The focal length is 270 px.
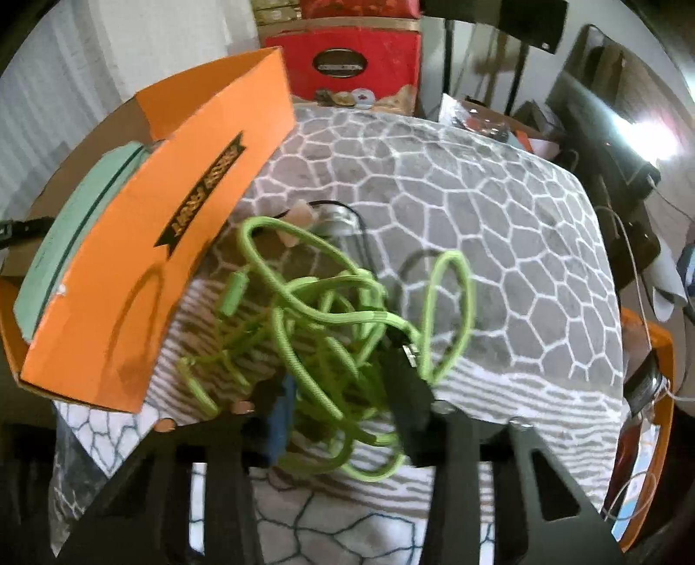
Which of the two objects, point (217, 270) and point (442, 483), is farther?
point (217, 270)

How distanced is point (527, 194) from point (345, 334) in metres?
0.20

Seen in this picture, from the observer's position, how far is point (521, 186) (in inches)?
7.41

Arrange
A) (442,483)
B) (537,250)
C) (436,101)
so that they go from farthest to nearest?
(436,101)
(537,250)
(442,483)

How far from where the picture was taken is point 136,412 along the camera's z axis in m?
0.12

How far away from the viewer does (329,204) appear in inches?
6.60

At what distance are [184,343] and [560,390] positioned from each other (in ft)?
0.77

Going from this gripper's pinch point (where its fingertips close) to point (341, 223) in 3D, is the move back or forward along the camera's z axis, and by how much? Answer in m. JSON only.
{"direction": "forward", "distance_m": 0.038}

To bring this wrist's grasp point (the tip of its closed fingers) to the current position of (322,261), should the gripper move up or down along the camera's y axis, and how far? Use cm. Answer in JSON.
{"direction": "up", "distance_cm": 5.3}

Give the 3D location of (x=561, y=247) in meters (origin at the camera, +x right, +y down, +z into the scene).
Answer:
(0.177, -0.032, 0.158)

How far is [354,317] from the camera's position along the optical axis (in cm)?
12.1

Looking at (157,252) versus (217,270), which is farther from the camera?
(217,270)

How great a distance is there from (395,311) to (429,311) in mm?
19

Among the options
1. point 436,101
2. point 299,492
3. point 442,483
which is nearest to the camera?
point 442,483

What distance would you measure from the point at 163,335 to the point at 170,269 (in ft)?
0.14

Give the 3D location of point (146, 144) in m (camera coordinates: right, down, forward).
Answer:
(-0.272, -0.202, 0.259)

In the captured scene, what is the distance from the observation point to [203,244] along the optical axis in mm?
160

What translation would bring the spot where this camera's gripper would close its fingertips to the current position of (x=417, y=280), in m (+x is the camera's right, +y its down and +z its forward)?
(0.044, -0.041, 0.024)

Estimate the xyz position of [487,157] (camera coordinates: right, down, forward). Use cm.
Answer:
(14.0, -12.4, 20.5)

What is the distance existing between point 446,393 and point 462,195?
0.15 m

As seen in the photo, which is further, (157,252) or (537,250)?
(537,250)

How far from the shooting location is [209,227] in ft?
0.53

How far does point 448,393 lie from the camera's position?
0.12 meters

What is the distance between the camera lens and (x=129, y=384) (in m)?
0.11

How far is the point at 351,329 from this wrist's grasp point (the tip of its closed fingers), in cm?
1.8

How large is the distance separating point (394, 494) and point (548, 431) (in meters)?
0.10

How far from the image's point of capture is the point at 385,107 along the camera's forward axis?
0.49m
